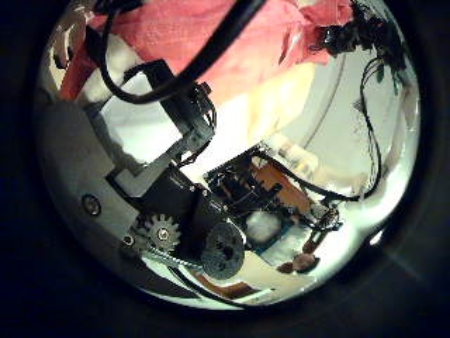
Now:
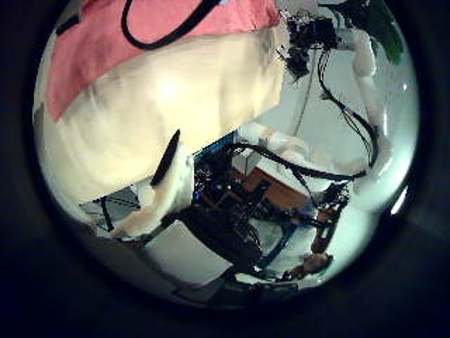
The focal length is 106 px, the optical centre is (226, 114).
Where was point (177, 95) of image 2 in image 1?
[227, 125]
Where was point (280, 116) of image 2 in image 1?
[300, 119]
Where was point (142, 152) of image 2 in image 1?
[196, 164]
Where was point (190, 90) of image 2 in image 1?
[236, 121]
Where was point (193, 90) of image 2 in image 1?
[238, 120]
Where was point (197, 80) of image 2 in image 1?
[242, 113]
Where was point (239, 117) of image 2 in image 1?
[266, 131]
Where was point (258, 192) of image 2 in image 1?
[271, 192]
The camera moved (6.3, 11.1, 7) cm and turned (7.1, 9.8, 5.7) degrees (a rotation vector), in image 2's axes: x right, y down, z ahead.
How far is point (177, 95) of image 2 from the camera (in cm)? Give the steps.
Match in image 1: (227, 125)
Lens distortion: small
With the camera's turn undone = (227, 125) rotated by (-7.1, -9.8, -5.7) degrees = (210, 140)
Disparity in y = 140 - 95 = 45 px
Pixels from centre = 140 - 114 = 26 px
Depth = (focal length * move down - pixels from centre * move ahead) / disparity = (106 * 11.1 - 26 * 7) / 45 = (1176.6 - 182) / 45 = 994.6 / 45 = 22.1 cm
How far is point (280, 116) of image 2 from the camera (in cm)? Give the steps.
Match in image 1: (300, 119)
Lens distortion: too large to triangulate
Depth ≈ 119.8 cm
